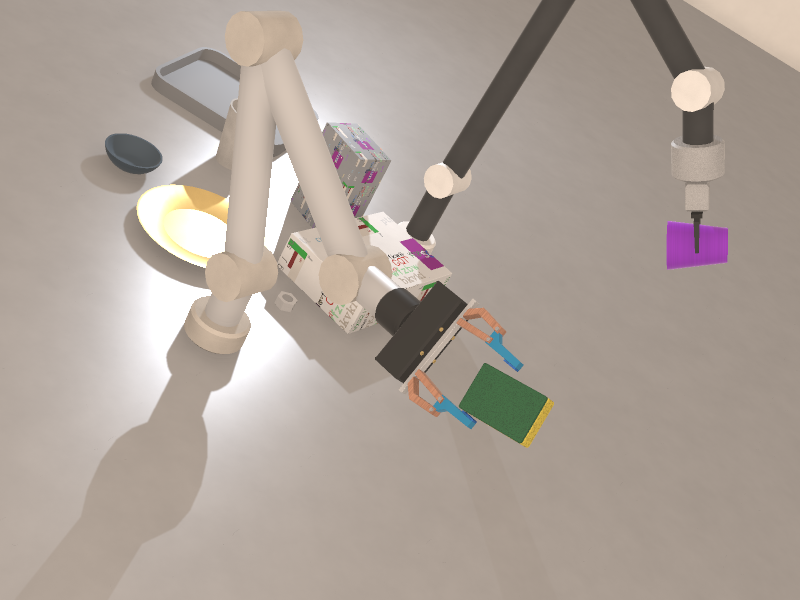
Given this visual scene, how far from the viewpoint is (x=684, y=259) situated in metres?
1.56

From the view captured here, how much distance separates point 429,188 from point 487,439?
1.405 ft

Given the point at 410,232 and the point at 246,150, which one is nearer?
the point at 246,150

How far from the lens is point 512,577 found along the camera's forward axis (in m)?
1.35

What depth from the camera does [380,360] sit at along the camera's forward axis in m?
1.28

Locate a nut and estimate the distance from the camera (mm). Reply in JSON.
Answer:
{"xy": [285, 301], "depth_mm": 1556}

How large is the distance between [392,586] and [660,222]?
1.37 meters

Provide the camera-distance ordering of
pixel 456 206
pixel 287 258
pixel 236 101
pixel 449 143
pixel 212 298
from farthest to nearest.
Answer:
pixel 449 143 → pixel 456 206 → pixel 236 101 → pixel 287 258 → pixel 212 298

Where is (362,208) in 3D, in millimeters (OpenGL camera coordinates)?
(-58, 142, -1756)

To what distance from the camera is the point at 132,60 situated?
193.0cm

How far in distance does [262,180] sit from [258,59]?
0.15 m

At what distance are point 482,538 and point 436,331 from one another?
0.944 feet

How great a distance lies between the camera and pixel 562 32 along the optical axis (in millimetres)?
3159

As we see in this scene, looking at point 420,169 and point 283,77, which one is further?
point 420,169

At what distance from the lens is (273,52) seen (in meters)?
1.28

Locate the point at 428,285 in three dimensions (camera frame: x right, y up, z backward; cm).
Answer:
(4.2, 2.1, -168.1)

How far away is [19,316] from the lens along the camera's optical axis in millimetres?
1323

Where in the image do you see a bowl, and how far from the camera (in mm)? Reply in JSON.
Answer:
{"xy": [132, 153], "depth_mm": 1691}

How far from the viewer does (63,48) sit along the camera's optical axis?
185.8 cm
